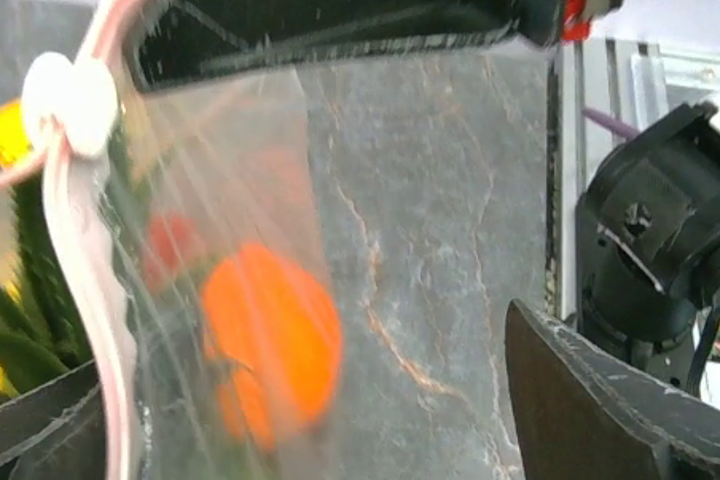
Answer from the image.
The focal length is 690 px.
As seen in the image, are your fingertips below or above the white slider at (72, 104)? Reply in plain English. The fingertips appear below the white slider at (72, 104) in the image.
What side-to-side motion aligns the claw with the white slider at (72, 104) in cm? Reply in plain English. 4.4 cm left, more or less.
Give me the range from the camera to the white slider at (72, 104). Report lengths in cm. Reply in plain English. About 10.9 cm from the camera.
